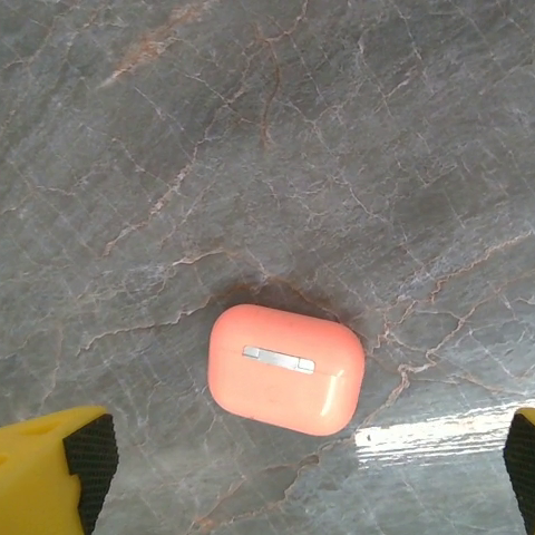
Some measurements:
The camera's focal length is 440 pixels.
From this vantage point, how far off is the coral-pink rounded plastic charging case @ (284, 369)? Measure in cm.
15.7
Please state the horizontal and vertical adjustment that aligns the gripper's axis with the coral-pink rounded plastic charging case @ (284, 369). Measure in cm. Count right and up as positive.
[-0.9, -3.0]
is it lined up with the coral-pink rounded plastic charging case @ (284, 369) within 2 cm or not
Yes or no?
no
